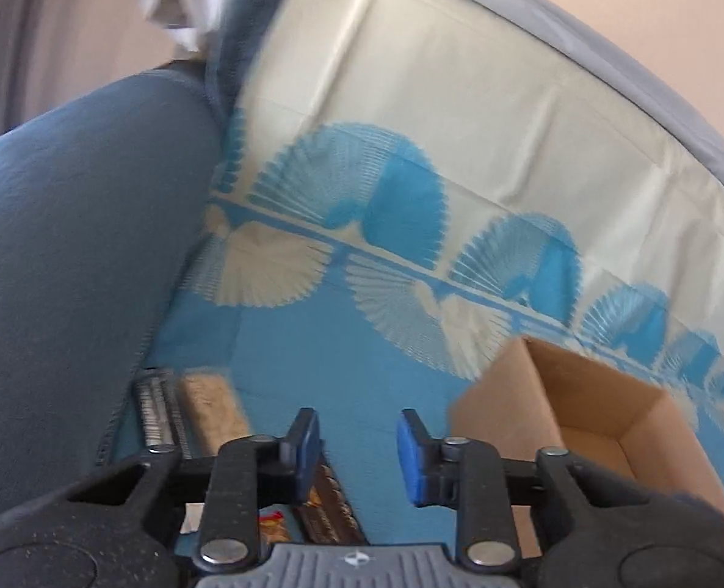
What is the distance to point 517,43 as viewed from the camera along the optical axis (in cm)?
56.1

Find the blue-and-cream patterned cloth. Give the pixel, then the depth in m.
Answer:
(405,342), 0.557 m

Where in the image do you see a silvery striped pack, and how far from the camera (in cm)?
(158, 409), 32.8 cm

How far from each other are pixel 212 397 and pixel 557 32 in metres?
0.675

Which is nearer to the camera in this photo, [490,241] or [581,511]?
[581,511]

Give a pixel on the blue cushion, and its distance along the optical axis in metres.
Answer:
[39,268], 0.185 metres

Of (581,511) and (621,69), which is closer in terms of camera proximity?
(581,511)

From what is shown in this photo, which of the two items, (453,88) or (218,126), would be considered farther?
(453,88)

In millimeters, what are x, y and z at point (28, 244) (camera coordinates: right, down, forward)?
(-170, -27, 185)

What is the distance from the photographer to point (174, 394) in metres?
0.344

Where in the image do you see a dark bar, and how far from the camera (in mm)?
(329, 504), 318 mm

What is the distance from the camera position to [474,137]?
59.8 centimetres

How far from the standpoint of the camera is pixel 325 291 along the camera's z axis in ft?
1.831

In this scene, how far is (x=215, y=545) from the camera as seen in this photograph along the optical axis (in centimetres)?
6.0

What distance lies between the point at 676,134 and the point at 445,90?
492 mm

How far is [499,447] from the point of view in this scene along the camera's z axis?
379mm

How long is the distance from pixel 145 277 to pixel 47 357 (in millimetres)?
128

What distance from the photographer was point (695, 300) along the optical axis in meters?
0.804

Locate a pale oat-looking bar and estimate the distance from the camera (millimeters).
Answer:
(210, 406), 329 millimeters

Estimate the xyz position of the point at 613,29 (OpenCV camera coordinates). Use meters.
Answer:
(0.484, -0.516, 0.667)

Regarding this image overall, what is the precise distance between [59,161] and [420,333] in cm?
46.1

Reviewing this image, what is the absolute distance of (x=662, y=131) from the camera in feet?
2.152
